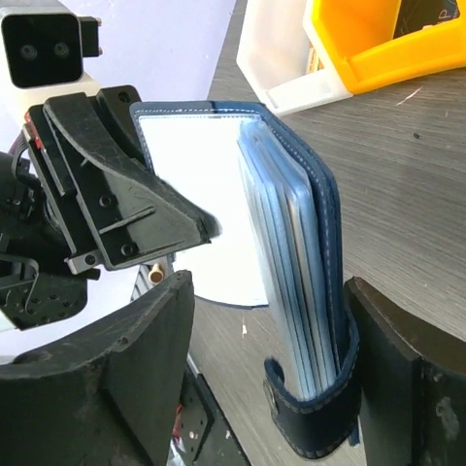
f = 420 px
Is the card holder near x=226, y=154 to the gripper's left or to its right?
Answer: left
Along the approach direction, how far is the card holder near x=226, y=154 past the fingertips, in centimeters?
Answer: 5.1 cm
